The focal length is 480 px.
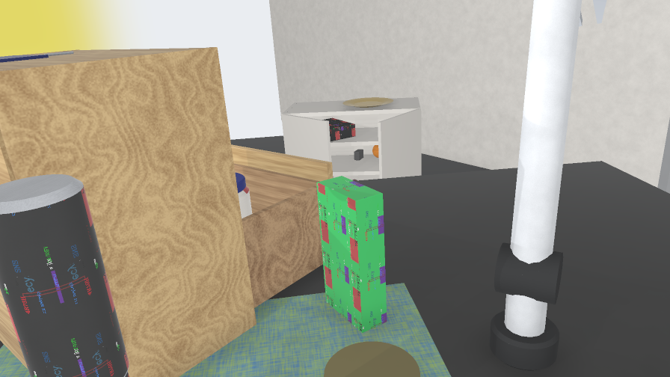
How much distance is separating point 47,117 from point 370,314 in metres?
0.41

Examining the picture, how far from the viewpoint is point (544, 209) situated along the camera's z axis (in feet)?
1.56

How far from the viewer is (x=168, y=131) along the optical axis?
0.48 m

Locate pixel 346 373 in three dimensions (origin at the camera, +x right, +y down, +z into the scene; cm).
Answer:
(1.3, 20.2, 52.4)

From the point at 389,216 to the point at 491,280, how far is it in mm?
280

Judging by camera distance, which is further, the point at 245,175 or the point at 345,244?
the point at 245,175

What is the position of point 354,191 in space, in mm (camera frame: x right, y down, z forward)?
(23, 3, 564)

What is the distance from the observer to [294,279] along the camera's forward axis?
69.8 cm

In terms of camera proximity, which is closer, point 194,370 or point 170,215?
point 170,215

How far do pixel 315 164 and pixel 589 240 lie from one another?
1.530 ft

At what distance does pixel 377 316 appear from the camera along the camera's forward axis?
0.60 metres

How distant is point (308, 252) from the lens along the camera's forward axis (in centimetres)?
71.3

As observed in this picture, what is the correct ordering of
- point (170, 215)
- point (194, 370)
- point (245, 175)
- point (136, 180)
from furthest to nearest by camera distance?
point (245, 175) → point (194, 370) → point (170, 215) → point (136, 180)

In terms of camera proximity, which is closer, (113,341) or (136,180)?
(113,341)

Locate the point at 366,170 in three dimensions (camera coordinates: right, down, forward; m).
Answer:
(0.148, -0.087, 2.281)

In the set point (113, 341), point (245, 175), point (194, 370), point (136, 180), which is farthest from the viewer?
point (245, 175)

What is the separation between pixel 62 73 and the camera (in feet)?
1.30

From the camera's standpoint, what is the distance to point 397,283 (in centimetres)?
69.7

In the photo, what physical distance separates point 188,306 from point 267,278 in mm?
137

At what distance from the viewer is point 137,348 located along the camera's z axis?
49.5 centimetres

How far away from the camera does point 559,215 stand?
882 millimetres

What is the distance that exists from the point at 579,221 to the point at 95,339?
81.3 centimetres

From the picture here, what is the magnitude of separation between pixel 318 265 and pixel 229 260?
19.8 centimetres
